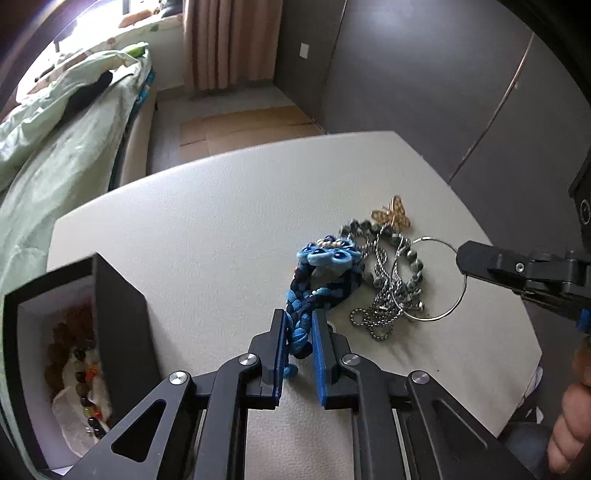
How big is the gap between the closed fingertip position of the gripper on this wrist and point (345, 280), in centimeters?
3.5

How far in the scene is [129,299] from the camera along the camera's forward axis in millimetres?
96

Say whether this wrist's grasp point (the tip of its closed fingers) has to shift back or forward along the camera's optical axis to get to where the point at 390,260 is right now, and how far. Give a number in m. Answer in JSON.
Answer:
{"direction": "forward", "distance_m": 0.032}

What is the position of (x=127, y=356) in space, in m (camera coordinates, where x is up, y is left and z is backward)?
(-0.044, 0.075, -0.073)

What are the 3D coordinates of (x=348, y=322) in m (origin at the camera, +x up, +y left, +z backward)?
(-0.042, -0.032, -0.137)

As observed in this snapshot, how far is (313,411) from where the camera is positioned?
0.353ft

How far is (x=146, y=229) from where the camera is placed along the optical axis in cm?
14.6

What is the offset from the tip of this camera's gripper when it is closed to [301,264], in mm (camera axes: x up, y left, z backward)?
(30, -3, 0)

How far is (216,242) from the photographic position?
0.150 metres

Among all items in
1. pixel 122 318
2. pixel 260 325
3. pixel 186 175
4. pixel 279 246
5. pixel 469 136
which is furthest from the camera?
pixel 469 136

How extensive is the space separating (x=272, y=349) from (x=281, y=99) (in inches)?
58.12

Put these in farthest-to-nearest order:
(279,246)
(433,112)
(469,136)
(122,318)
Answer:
(433,112) → (469,136) → (279,246) → (122,318)

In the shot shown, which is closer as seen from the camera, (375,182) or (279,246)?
(279,246)

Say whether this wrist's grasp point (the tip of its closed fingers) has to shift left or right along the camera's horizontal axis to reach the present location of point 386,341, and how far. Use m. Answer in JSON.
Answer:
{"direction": "right", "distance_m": 0.058}

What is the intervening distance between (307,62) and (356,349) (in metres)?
1.292

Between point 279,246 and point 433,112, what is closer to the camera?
point 279,246

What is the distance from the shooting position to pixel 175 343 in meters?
0.114

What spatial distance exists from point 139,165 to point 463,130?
3.033 feet

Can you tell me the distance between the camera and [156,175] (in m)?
0.172

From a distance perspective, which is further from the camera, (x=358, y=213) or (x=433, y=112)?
(x=433, y=112)

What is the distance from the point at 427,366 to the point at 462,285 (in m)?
0.081

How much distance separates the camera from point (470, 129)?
1.245ft

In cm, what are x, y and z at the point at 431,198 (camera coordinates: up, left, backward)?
(6.2, -14.1, -20.4)

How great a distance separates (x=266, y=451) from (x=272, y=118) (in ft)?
4.084

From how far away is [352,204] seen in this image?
18.4cm

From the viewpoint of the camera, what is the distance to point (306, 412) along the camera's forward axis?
0.107 m

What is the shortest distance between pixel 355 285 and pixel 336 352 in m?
0.059
